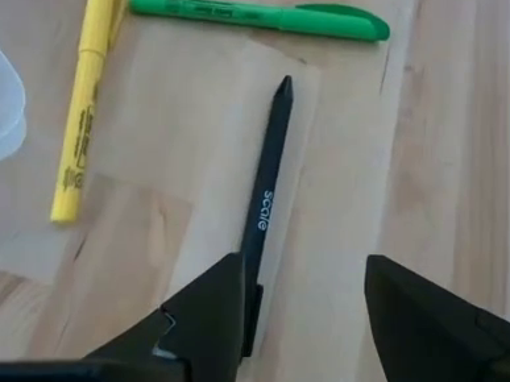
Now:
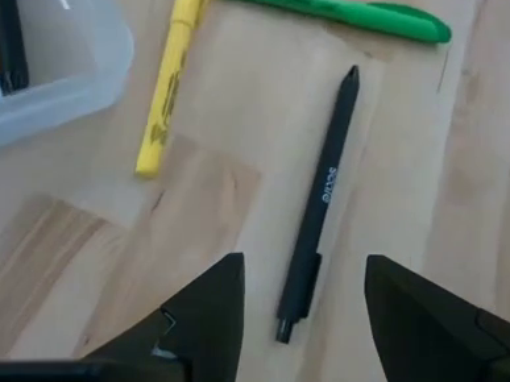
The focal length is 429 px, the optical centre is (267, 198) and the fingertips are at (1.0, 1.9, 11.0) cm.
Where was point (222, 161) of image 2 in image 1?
[148, 196]
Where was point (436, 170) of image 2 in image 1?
[383, 177]
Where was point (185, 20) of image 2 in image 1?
[94, 49]
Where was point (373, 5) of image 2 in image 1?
[304, 8]
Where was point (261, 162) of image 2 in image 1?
[192, 193]
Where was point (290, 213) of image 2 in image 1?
[226, 245]
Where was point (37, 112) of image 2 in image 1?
out of view
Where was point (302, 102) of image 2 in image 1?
[232, 121]
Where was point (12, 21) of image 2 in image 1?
out of view
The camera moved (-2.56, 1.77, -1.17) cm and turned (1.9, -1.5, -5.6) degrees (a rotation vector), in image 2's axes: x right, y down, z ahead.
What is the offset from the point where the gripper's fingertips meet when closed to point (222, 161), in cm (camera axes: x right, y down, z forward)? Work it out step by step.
In image 1: (148, 196)
Lens distortion: small
Corrected for the turn = (148, 196) rotated by (-1.9, 1.5, 5.6) degrees = (160, 199)
Disparity in x = 160 - 222 = -62 px
Pixels from centre = 160 - 267 = -107 px
Depth = (focal length · move right - pixels from centre · move ahead) / disparity = (429 · (-2.56) - (-107) · (-1.17)) / (-62) = (-1098.24 - 125.19) / (-62) = -1223.43 / (-62) = 19.7 cm
Right of the camera = (x - centre x) · depth / focal length = (222 - 267) · 19.7 / 429 = -2.1 cm
Down from the camera = (y - centre y) · depth / focal length = (161 - 198) · 19.7 / 429 = -1.7 cm
Offset = (right, down, depth) - fingertips = (-2.1, -1.7, 19.7) - (1.0, 1.9, 11.0) = (-3.1, -3.6, 8.7) cm
Between the fingers? no
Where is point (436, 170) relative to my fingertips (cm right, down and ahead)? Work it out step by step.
In image 1: (383, 177)
Lens distortion: small
Corrected for the turn = (383, 177) rotated by (-1.9, 1.5, 5.6) degrees = (396, 203)
Disparity in x = 396 - 436 = -40 px
Pixels from centre = 396 - 267 = 129 px
Depth = (focal length · move right - pixels from centre · move ahead) / disparity = (429 · (-2.56) - 129 · (-1.17)) / (-40) = (-1098.24 - (-150.93)) / (-40) = -947.31 / (-40) = 23.7 cm
Right of the camera = (x - centre x) · depth / focal length = (436 - 267) · 23.7 / 429 = 9.3 cm
Down from the camera = (y - centre y) · depth / focal length = (170 - 198) · 23.7 / 429 = -1.5 cm
Offset = (right, down, depth) - fingertips = (9.3, -1.5, 23.7) - (1.0, 1.9, 11.0) = (8.3, -3.4, 12.7) cm
Between the fingers? no
